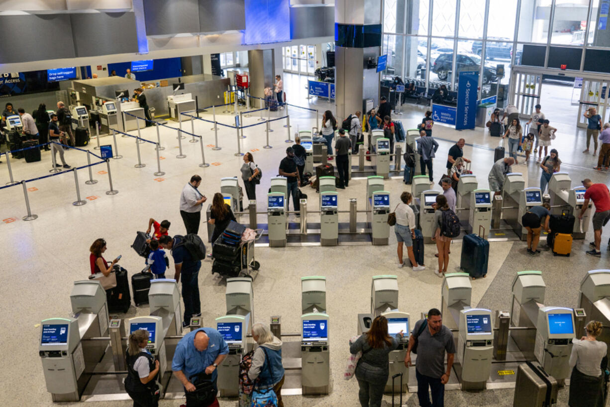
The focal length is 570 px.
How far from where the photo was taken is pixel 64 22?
15.9 metres

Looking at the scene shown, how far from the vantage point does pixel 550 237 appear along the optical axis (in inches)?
423

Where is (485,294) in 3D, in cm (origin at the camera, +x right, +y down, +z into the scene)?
(294, 148, 927)

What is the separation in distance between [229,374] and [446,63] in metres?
20.5

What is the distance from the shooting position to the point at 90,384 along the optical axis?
23.4 feet

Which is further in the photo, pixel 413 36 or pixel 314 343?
pixel 413 36

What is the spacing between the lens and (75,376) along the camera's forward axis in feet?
22.0

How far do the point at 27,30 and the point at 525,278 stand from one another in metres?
14.0

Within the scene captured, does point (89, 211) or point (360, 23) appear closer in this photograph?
point (89, 211)

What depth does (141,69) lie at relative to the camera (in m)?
25.3

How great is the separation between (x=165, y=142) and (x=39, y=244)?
7.99 m

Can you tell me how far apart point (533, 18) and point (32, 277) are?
18.6 m

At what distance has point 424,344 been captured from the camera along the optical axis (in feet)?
19.7

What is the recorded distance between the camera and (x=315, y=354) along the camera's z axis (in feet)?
21.6

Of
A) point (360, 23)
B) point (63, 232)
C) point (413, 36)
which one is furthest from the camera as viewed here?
point (413, 36)

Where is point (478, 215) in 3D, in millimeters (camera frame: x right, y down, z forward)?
(3341, 239, 10938)

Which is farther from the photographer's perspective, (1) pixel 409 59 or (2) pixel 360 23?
(1) pixel 409 59

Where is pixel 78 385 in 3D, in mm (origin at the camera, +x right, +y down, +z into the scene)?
(-2726, 2195, 6863)

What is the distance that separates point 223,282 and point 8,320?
3340 millimetres

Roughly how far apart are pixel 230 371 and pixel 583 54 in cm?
1770

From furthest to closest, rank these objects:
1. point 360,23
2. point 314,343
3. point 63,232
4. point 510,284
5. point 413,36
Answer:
point 413,36 > point 360,23 > point 63,232 > point 510,284 > point 314,343

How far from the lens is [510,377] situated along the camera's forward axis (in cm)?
719

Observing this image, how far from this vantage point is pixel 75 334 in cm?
664
